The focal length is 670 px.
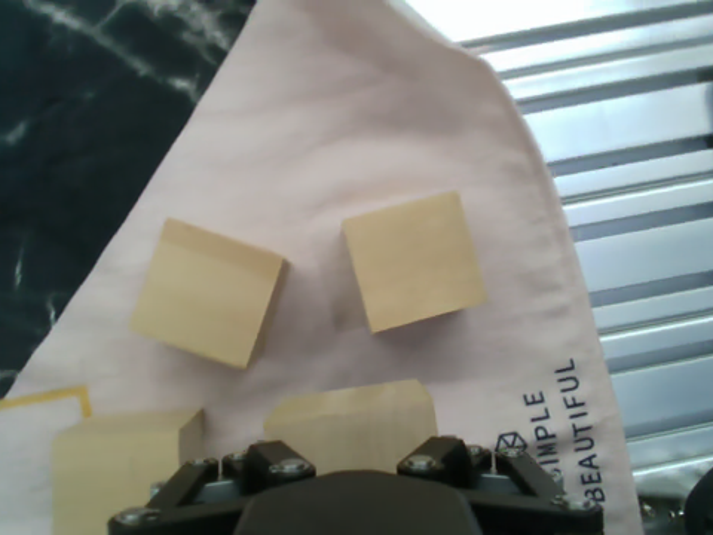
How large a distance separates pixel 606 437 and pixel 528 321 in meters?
0.08

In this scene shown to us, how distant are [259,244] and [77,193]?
106mm

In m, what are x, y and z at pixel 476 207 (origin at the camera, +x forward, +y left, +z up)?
(0.386, -0.069, 0.035)

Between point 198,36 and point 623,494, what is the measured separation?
0.36 m

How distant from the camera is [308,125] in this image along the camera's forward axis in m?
0.39

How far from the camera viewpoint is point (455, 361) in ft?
1.26

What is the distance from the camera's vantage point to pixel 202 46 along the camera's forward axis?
38.9cm

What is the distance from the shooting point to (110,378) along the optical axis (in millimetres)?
380

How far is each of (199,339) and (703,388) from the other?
28.8 centimetres

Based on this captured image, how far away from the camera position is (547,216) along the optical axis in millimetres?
382

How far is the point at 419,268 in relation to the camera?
32.9 cm

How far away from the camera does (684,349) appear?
39.1 cm

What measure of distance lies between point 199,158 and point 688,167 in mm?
286

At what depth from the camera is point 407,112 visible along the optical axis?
1.275 ft

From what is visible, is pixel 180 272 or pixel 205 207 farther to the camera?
pixel 205 207

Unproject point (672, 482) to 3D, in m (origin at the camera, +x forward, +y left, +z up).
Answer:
(0.380, -0.179, -0.121)

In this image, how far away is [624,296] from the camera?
1.285ft

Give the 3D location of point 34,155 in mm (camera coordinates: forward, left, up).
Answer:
(384, 182, 63)

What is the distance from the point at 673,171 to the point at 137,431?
1.082 feet

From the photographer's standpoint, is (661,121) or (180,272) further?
(661,121)
